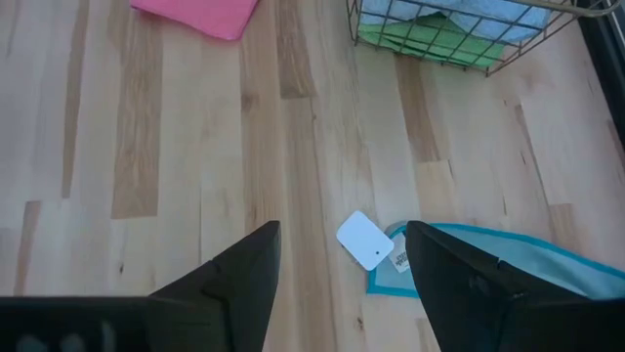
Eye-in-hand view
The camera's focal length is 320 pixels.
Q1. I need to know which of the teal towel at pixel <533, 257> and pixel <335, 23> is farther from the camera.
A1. Pixel <335, 23> sits farther back.

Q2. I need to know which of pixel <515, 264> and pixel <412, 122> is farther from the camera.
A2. Pixel <412, 122> sits farther back.

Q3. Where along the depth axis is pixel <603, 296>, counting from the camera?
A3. I'd say 28.2 cm.

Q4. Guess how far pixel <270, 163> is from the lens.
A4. I'd estimate 32.9 cm.

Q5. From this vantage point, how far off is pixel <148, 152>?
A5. Its depth is about 33.2 cm.

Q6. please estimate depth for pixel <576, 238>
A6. Looks like 31.1 cm.

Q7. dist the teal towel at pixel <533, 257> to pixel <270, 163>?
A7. 26.7 cm or so.

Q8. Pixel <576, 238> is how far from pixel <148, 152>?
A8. Around 44.2 cm.

